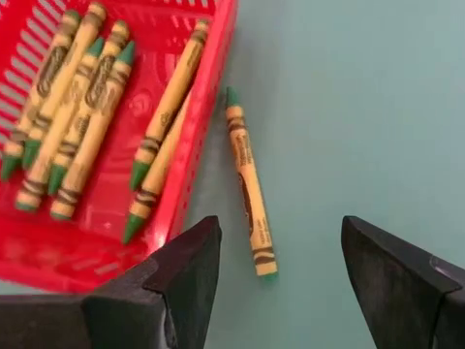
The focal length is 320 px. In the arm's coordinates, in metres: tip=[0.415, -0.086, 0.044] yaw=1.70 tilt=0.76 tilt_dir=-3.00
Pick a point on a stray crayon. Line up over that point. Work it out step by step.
Stray crayon: pixel (249, 184)
Where the gripper would land: (274, 255)
Gap right in the picture: about -0.012 m
Gap up in the picture: about 0.035 m
Picture right, in the arm's axes = (cos(yaw), sin(yaw)) = (cos(1.70), sin(1.70)) = (-0.129, 0.992)
Picture up, in the arm's axes = (-sin(yaw), cos(yaw)) = (-0.992, -0.129)
Move = gap right * picture right + gap up * picture up = -0.012 * (-0.129, 0.992) + 0.035 * (-0.992, -0.129) = (-0.033, -0.016) m
Target = tip + move = (0.415, -0.086) + (-0.033, -0.016) = (0.382, -0.102) m
Distance to move = sqrt((-0.033)^2 + (-0.016)^2) = 0.037 m
Lined up to begin with (within 0.02 m)? 0.037 >= 0.02, so no
